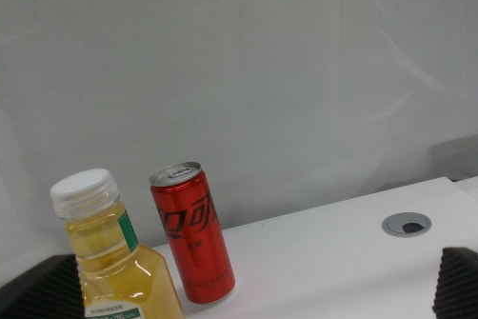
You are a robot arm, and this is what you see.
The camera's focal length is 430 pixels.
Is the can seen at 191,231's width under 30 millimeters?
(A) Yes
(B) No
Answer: (B) No
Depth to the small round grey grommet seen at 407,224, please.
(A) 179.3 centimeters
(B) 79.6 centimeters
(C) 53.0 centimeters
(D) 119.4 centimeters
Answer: (C) 53.0 centimeters
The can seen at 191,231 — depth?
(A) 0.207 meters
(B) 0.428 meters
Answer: (B) 0.428 meters
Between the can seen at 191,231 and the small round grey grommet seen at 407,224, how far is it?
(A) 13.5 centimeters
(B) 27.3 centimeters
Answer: (B) 27.3 centimeters
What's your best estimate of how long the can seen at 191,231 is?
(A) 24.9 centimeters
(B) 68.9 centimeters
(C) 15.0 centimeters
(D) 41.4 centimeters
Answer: (C) 15.0 centimeters
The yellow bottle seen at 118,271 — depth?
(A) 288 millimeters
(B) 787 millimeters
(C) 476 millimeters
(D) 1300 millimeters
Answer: (A) 288 millimeters
